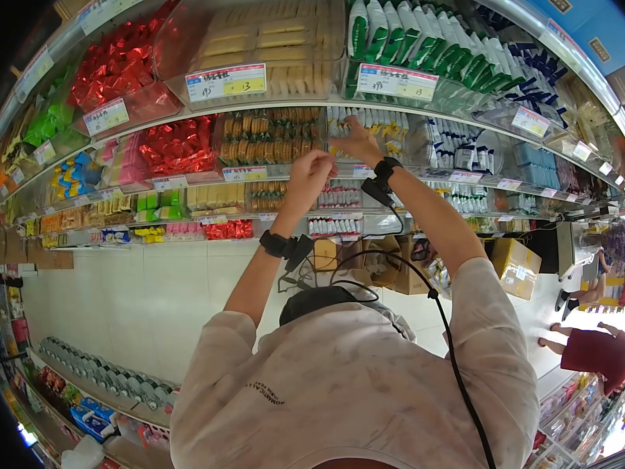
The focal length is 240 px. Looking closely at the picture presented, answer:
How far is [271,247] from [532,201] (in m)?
1.36

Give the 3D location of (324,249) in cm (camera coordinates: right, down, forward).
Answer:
(6.0, 8.0, 124.4)

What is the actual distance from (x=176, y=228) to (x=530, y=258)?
2.04 metres

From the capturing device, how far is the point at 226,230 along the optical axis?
3.444 ft

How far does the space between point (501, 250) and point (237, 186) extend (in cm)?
143.3

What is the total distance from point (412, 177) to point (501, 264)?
3.717 ft

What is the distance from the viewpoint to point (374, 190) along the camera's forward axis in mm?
460

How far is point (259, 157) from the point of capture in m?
0.52

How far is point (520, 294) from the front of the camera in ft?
3.42

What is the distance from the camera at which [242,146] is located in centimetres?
50.4

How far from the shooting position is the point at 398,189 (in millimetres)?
412

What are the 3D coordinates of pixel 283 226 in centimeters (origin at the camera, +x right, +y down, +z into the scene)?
(-4.9, -1.3, 40.6)

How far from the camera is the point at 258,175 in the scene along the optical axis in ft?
1.76

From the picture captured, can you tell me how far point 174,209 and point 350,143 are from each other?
659 mm

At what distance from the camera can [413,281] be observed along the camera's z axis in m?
1.11

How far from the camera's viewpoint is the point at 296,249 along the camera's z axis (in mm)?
436

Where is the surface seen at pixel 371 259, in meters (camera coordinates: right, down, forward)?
(0.344, 0.148, 1.372)
